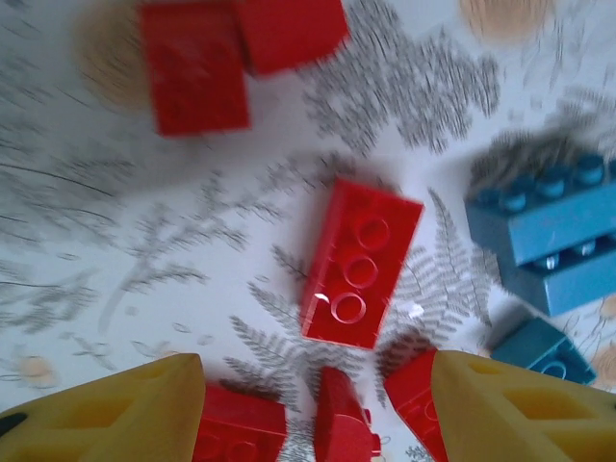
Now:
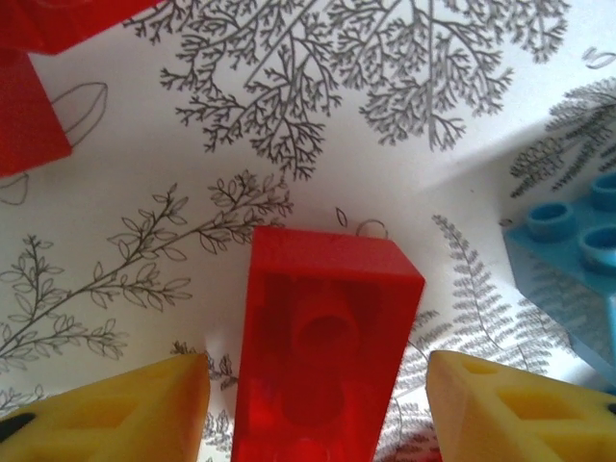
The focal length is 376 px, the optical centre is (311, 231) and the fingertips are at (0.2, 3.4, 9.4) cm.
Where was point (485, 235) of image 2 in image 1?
[455, 205]
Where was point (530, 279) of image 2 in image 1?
[478, 229]
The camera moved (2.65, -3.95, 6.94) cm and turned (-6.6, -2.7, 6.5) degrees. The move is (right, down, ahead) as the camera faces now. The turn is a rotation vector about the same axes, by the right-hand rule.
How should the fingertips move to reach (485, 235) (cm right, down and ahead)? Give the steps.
In image 1: (455, 205)
Lens distortion: small
Without the rotation = (455, 205) rotated by (6.6, 2.7, -6.5) degrees = (472, 142)
Parallax in y = 142 - 235 = -93 px
Pixels from centre = 142 - 231 = -89 px
Depth = (focal length * move down - pixels from centre * move ahead) / parallax = (376 * (-3.95) - (-89) * 6.94) / (-93) = (-1485.2 - (-617.66)) / (-93) = -867.54 / (-93) = 9.3 cm
Right of the camera = (x - centre x) * depth / focal length = (485 - 311) * 9.3 / 376 = 4.3 cm
Down from the camera = (y - centre y) * depth / focal length = (235 - 231) * 9.3 / 376 = 0.1 cm
From the fingertips = (right, down, depth) - fingertips = (4.3, 0.1, 9.3) - (0.2, 3.4, 9.4) = (4.1, -3.3, -0.1) cm
Would closing now pinch that exact spot? no
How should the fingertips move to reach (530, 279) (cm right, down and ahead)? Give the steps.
In image 1: (478, 229)
Lens distortion: small
Without the rotation = (478, 229) rotated by (6.6, 2.7, -6.5) degrees = (498, 164)
Parallax in y = 164 - 279 = -115 px
Pixels from centre = 164 - 231 = -67 px
Depth = (focal length * move down - pixels from centre * move ahead) / parallax = (376 * (-3.95) - (-67) * 6.94) / (-115) = (-1485.2 - (-464.98)) / (-115) = -1020.22 / (-115) = 8.9 cm
Right of the camera = (x - centre x) * depth / focal length = (530 - 311) * 8.9 / 376 = 5.2 cm
Down from the camera = (y - centre y) * depth / focal length = (279 - 231) * 8.9 / 376 = 1.1 cm
From the fingertips = (right, down, depth) - fingertips = (5.2, 1.1, 8.9) - (0.2, 3.4, 9.4) = (5.0, -2.3, -0.5) cm
Would closing now pinch that exact spot? no
